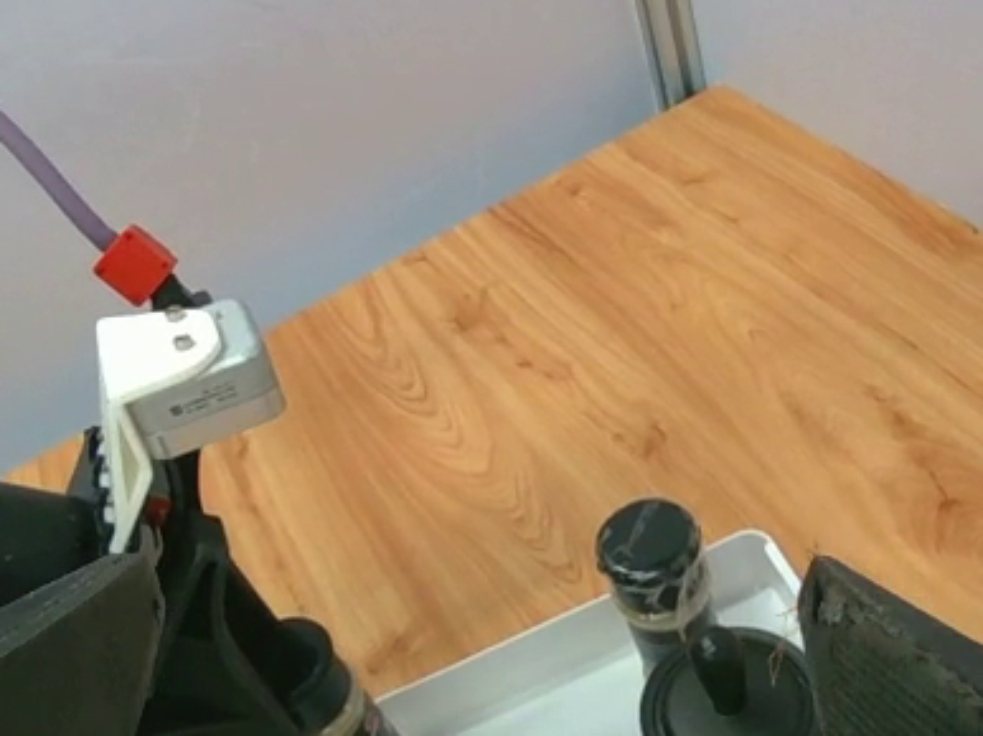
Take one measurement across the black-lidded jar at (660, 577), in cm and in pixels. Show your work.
Physical size ~ 3.9 cm
Endpoints: (612, 601), (701, 558)
Size in the image = sqrt((701 - 612)**2 + (601 - 558)**2) = 99 px
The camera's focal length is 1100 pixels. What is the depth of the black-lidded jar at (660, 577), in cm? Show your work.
Depth = focal length * physical size / size in the image = 1100 * 3.9 / 99 = 43.3 cm
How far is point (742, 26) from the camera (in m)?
0.774
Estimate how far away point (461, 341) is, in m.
0.719
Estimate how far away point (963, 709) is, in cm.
9.2
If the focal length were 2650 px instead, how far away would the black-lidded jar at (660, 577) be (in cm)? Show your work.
Depth = focal length * physical size / size in the image = 2650 * 3.9 / 99 = 104.4 cm
